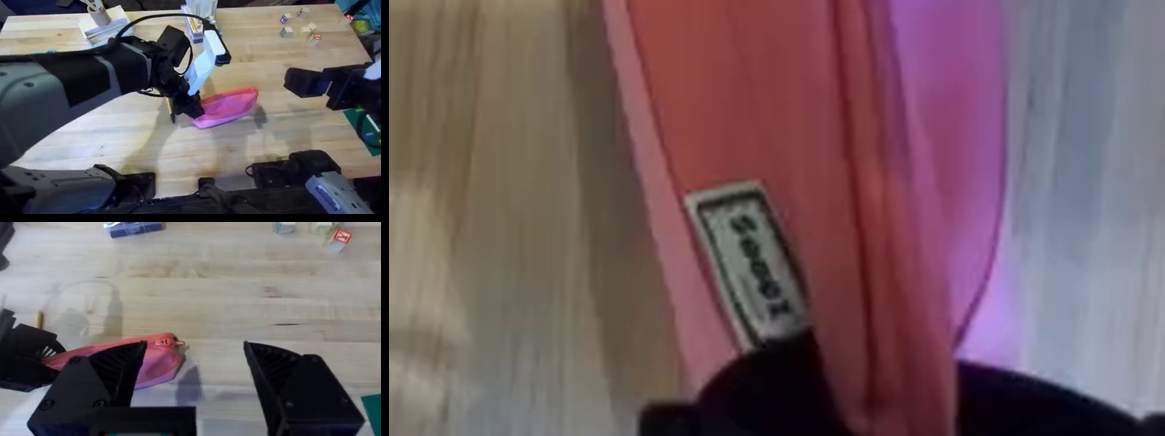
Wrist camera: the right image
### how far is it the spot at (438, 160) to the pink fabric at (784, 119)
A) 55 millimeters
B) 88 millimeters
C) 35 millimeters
B

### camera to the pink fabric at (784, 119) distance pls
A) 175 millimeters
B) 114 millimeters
A

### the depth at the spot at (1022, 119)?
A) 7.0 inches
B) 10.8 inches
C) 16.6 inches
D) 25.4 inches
B

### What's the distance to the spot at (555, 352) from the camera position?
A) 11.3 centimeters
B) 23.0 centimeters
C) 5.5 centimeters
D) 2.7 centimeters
B

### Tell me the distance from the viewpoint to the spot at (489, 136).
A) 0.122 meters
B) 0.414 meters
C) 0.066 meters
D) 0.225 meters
D

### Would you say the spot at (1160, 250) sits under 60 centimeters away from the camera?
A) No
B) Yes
B

